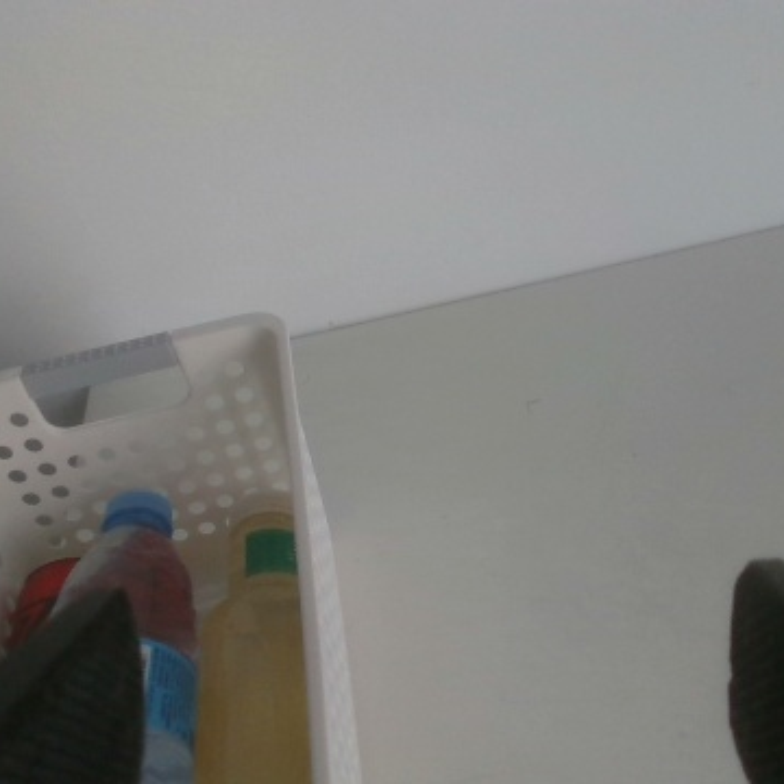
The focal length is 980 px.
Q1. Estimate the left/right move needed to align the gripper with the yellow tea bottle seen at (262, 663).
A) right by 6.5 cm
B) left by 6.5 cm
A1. B)

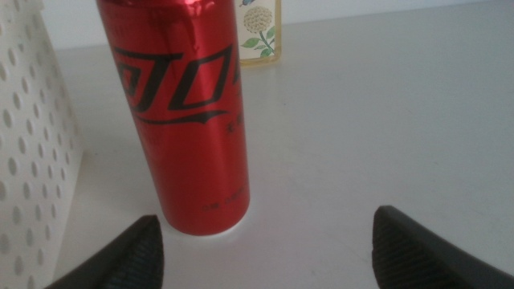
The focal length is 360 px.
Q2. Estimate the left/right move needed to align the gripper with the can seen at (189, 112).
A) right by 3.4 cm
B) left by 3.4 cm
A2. B)

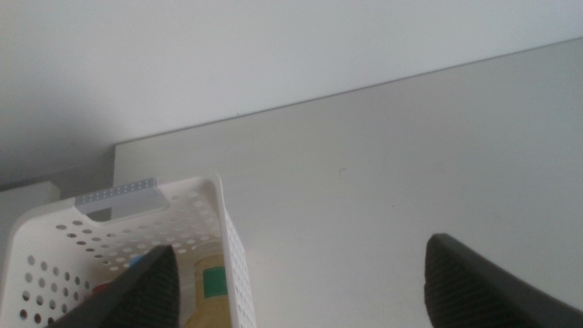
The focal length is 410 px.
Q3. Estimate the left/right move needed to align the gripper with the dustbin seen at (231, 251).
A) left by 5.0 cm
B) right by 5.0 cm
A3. A)

